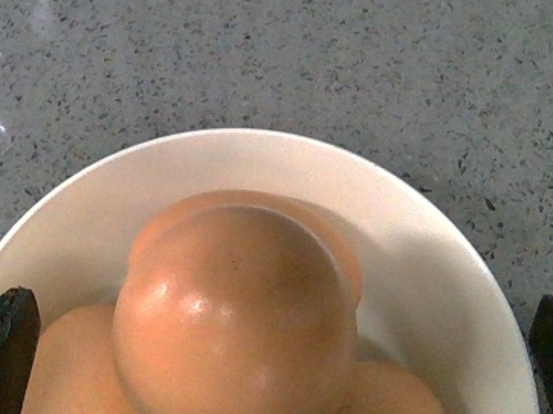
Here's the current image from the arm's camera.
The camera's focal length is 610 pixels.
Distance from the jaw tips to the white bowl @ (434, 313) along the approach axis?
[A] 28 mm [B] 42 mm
[A] 28 mm
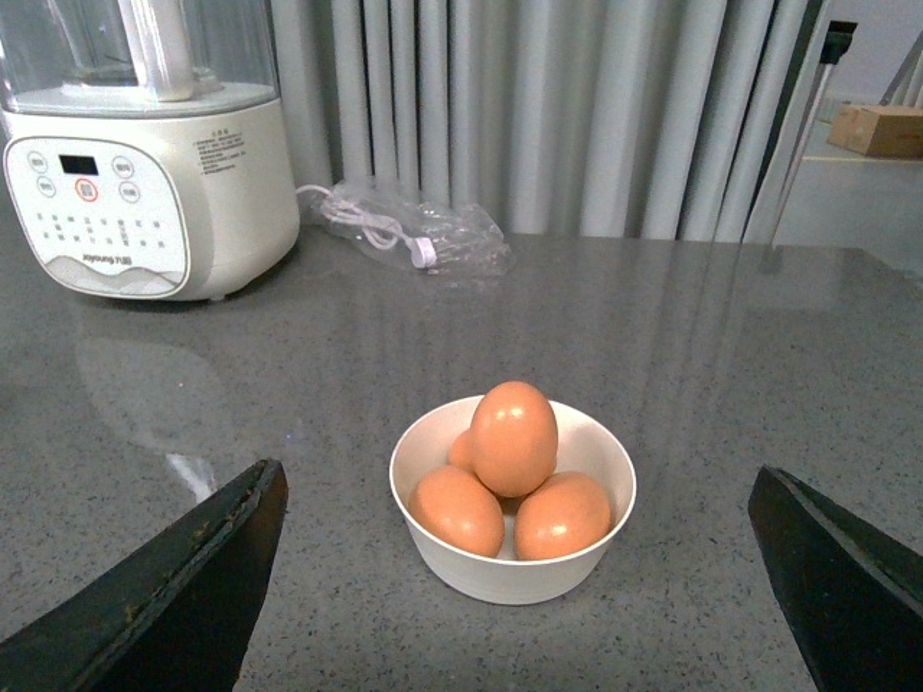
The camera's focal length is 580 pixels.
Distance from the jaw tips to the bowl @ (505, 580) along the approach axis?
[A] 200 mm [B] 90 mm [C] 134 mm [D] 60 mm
[B] 90 mm
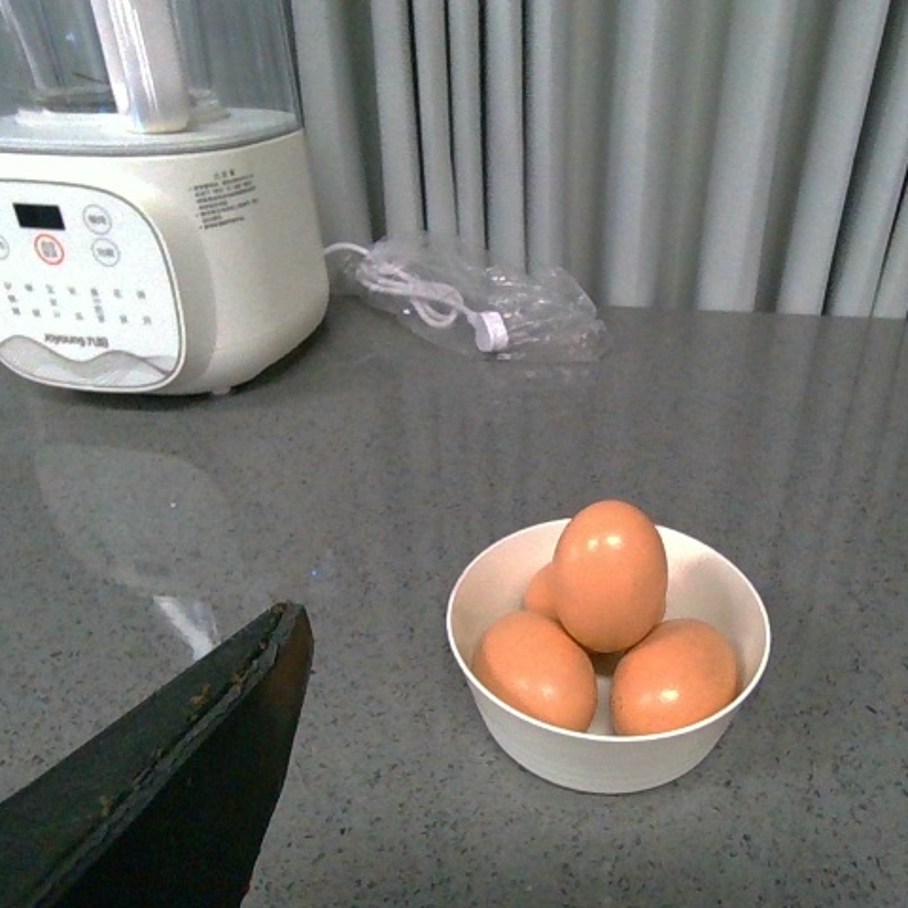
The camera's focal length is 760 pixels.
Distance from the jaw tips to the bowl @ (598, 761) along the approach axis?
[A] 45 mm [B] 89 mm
[B] 89 mm
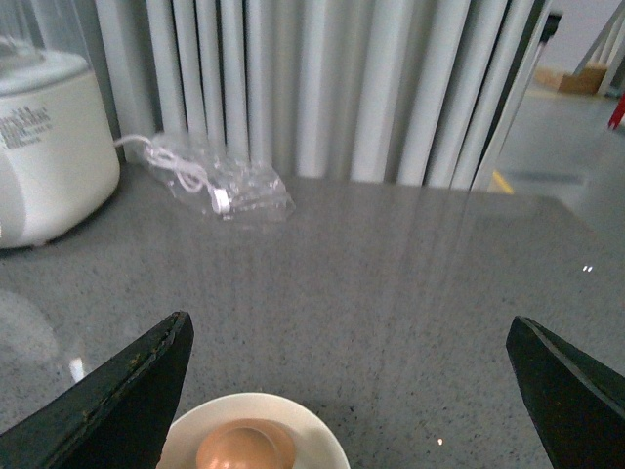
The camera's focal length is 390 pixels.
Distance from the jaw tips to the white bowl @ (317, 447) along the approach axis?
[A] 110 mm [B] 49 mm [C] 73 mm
[B] 49 mm
